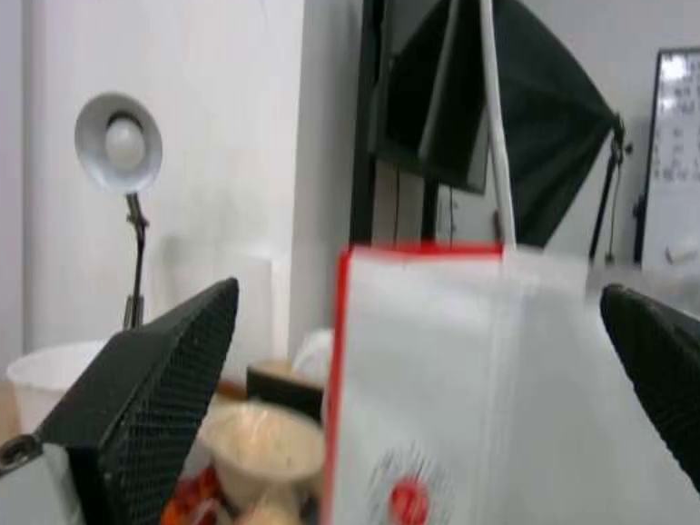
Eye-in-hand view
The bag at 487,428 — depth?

~193 millimeters

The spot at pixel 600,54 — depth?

~2271 millimeters

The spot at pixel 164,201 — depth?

~1052 millimeters

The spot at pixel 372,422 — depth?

~225 millimeters

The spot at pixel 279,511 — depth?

~464 millimeters

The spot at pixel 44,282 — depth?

~1265 millimeters

